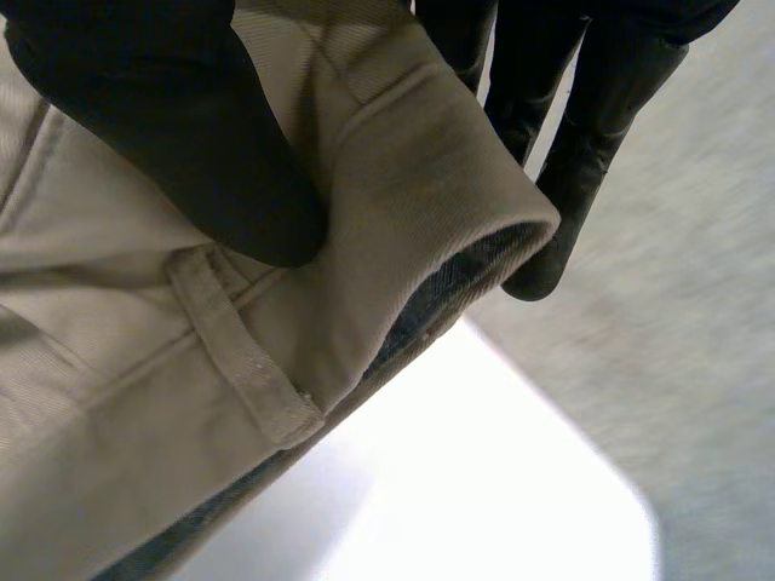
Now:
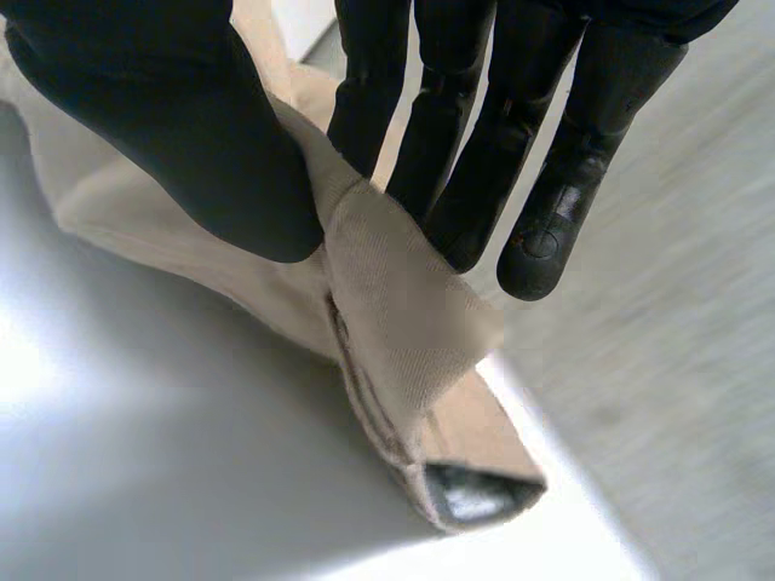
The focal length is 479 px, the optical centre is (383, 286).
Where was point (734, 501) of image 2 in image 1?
[557, 298]
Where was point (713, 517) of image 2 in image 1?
[546, 313]
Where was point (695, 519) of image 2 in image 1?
[535, 318]
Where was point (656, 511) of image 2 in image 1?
[510, 319]
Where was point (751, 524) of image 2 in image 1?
[569, 311]
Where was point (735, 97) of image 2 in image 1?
out of view
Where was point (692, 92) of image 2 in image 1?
out of view
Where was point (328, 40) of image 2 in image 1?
out of view
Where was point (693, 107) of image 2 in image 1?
out of view
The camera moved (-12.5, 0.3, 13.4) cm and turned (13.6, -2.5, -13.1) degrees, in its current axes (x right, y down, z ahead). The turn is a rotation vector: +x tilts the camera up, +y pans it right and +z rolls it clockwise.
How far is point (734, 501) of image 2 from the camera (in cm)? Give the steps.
In image 1: (557, 298)
Lens distortion: small
With the camera's turn undone = (557, 298) rotated by (-13.6, 2.5, 13.1) degrees = (568, 460)
Parallax in x = 568 − 734 = -166 px
Pixels from centre = 568 − 383 = 185 px
Depth = (focal length × move right − pixels from centre × move ahead) ÷ parallax = (479 × (-12.5) − 185 × 13.4) ÷ (-166) = (-5987.5 − 2479) ÷ (-166) = -8466.5 ÷ (-166) = 51.0 cm
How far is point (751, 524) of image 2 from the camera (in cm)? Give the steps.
In image 1: (569, 311)
Lens distortion: small
With the camera's turn undone = (569, 311) rotated by (-13.6, 2.5, 13.1) degrees = (579, 477)
Parallax in x = 579 − 751 = -172 px
Pixels from centre = 579 − 383 = 196 px
Depth = (focal length × move right − pixels from centre × move ahead) ÷ parallax = (479 × (-12.5) − 196 × 13.4) ÷ (-172) = (-5987.5 − 2626.4) ÷ (-172) = -8613.9 ÷ (-172) = 50.1 cm
